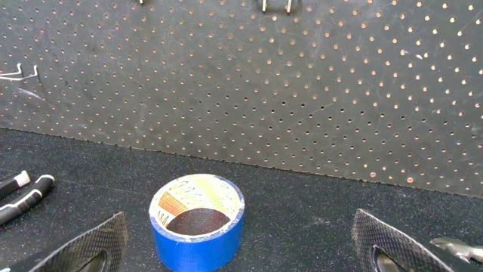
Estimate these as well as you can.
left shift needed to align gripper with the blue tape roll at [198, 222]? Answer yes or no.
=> yes
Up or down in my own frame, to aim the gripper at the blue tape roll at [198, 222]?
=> down
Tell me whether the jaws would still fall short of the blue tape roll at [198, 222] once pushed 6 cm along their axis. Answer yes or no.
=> yes
